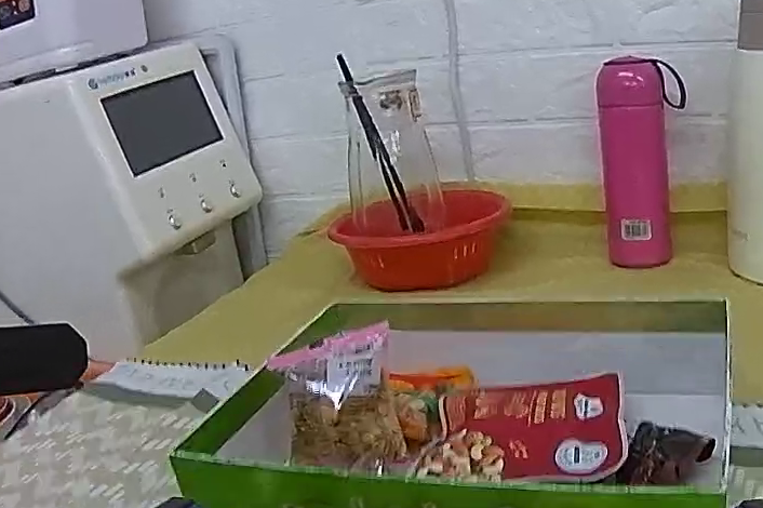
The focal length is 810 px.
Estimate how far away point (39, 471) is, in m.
0.53
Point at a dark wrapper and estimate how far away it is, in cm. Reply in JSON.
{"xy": [671, 445], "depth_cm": 42.8}
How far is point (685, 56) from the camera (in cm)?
75.9
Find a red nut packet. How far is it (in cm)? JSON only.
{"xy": [541, 429], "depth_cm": 44.0}
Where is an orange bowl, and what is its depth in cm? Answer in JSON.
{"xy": [423, 240], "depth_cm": 73.6}
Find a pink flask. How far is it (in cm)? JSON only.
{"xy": [636, 164], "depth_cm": 74.2}
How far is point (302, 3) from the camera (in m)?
0.89
